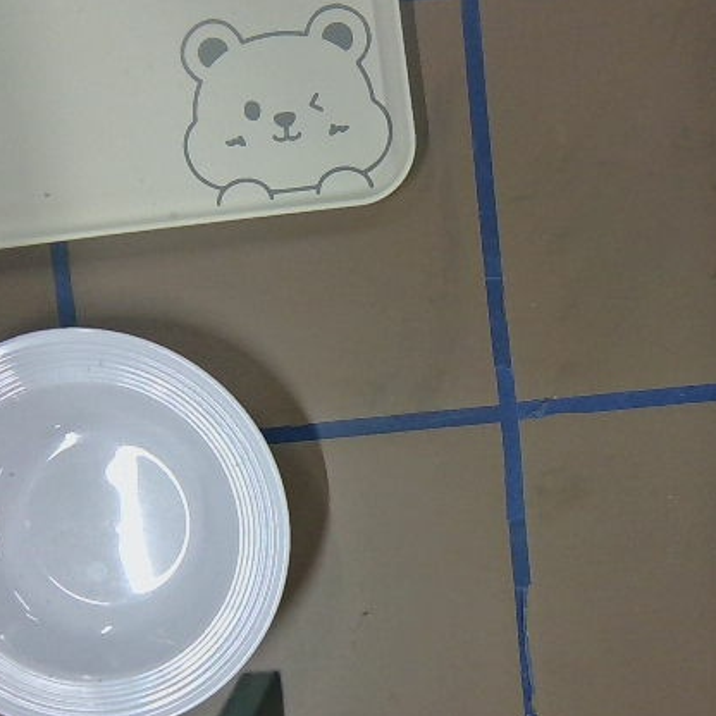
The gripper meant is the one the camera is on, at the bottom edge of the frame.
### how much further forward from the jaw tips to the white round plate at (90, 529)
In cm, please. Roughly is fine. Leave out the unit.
30

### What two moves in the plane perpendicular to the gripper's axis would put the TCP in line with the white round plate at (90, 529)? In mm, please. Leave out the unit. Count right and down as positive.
(-229, 53)

